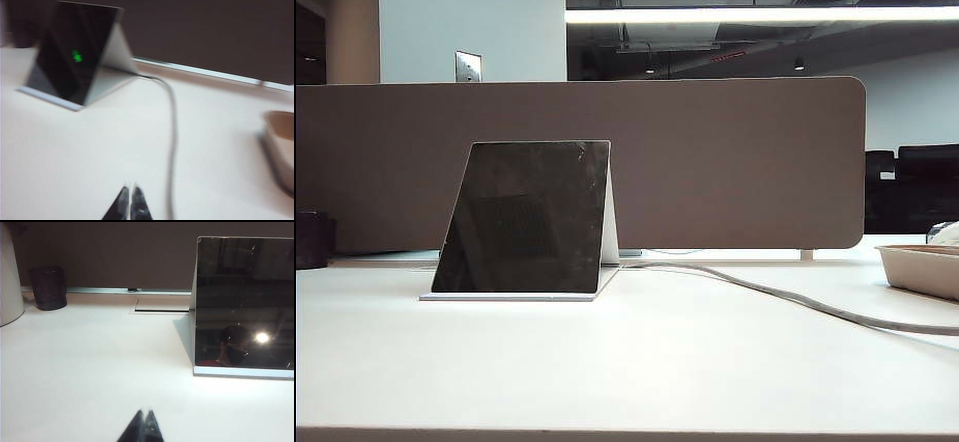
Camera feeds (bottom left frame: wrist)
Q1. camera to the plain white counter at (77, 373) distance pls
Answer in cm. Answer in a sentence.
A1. The camera is separated from the plain white counter at (77, 373) by 37.6 cm.

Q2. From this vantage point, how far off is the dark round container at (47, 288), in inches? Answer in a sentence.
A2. The camera is separated from the dark round container at (47, 288) by 22.9 in.

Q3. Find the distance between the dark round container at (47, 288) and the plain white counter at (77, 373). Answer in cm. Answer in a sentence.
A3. The 3D distance between the dark round container at (47, 288) and the plain white counter at (77, 373) comes to 31.0 cm.

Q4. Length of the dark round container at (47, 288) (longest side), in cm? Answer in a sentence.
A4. Measured end to end, the dark round container at (47, 288) is approximately 11.4 cm.

